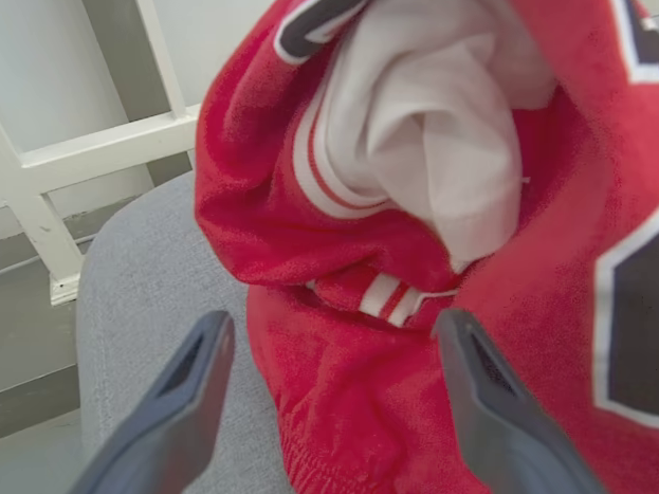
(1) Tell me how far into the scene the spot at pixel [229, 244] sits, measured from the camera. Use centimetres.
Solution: 16.5 centimetres
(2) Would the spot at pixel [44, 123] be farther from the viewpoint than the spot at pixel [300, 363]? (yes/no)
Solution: yes
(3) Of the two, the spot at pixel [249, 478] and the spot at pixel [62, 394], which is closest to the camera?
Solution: the spot at pixel [249, 478]
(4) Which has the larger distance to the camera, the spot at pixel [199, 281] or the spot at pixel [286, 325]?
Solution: the spot at pixel [199, 281]
